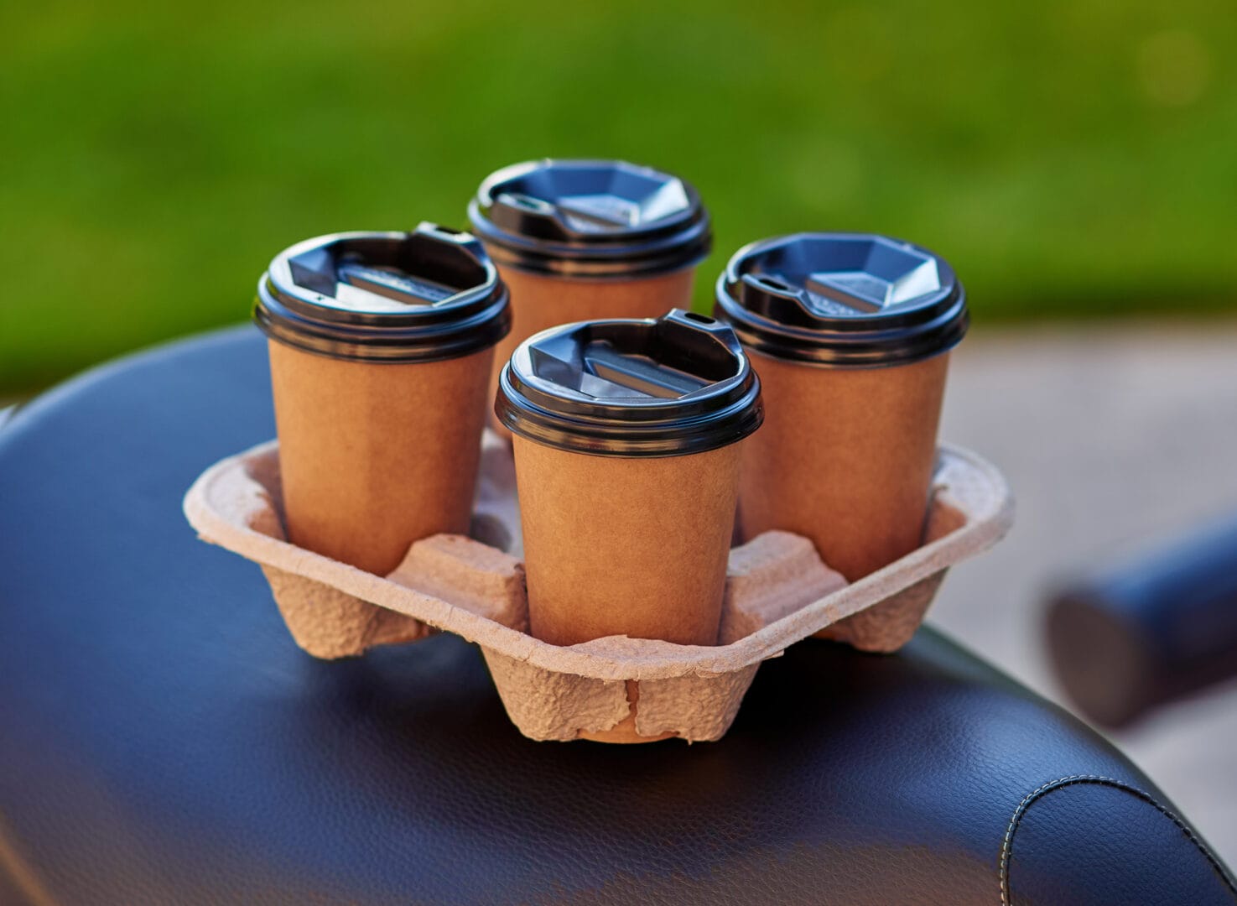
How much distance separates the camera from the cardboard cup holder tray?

Its depth is about 741 millimeters.

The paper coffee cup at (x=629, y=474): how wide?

About 71 millimeters, judging by the image.

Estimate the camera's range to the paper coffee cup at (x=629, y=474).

The depth is 728 millimeters.

